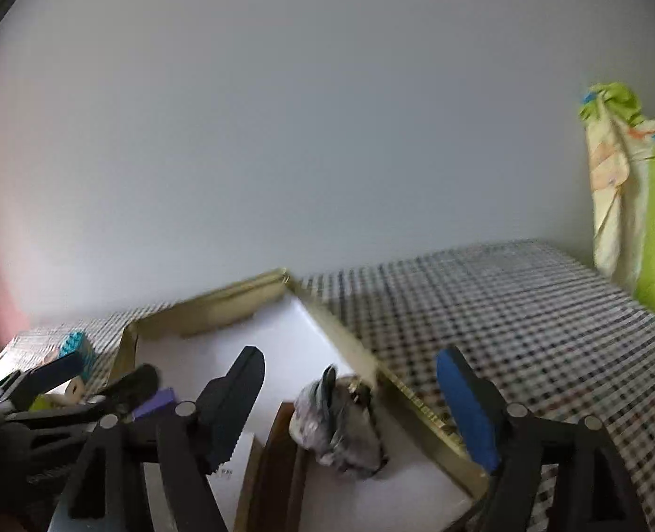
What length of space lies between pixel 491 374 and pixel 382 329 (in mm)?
120

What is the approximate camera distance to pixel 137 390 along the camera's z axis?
0.384 feet

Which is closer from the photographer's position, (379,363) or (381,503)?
(381,503)

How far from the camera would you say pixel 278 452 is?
0.476 feet

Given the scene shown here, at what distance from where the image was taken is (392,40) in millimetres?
297

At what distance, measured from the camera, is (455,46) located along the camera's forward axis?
0.30 meters

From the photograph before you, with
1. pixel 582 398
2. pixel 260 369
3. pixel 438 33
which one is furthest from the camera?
pixel 438 33

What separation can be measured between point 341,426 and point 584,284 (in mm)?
371

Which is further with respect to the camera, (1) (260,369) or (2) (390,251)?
(2) (390,251)

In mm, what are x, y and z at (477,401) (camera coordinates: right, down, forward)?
(44, 40, 70)

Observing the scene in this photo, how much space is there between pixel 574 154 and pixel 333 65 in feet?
1.48

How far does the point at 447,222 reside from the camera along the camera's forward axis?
0.41m

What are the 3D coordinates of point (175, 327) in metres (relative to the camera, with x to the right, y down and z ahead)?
(-0.170, 0.067, 0.287)

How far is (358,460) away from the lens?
12.8cm

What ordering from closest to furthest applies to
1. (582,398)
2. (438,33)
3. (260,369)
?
(260,369), (582,398), (438,33)

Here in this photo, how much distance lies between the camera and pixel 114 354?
30.0 cm

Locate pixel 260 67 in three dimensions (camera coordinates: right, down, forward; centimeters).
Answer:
(-9.2, -25.9, 30.9)

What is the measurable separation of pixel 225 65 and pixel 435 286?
40.4 cm

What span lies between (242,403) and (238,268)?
0.35 m

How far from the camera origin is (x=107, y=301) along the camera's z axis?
1.396 feet

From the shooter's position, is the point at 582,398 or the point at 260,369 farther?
the point at 582,398

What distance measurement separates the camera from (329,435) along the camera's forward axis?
135 millimetres

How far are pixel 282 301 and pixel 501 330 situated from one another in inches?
9.44
